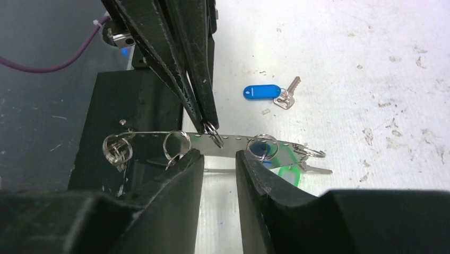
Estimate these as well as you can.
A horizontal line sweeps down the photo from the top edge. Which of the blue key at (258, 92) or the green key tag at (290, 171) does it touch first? The blue key.
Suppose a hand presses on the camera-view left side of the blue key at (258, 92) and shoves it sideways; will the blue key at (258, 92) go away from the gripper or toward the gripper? Away from the gripper.
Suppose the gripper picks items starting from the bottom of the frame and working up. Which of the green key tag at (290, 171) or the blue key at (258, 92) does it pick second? The blue key.
